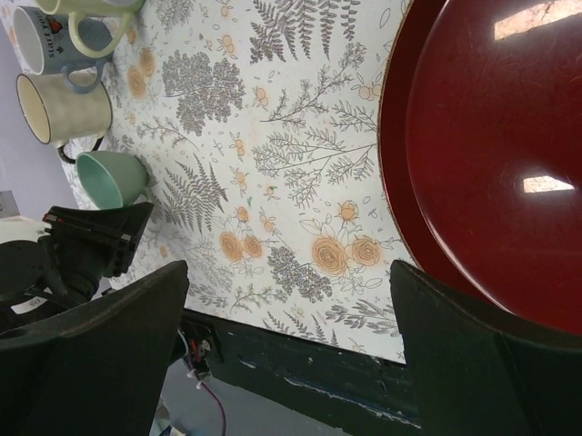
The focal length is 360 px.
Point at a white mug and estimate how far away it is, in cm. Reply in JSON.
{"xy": [59, 113], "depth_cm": 45.0}
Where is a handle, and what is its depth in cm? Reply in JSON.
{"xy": [75, 17], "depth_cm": 34.0}
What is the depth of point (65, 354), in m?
0.069
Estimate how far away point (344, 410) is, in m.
0.413
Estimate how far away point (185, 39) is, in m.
0.362
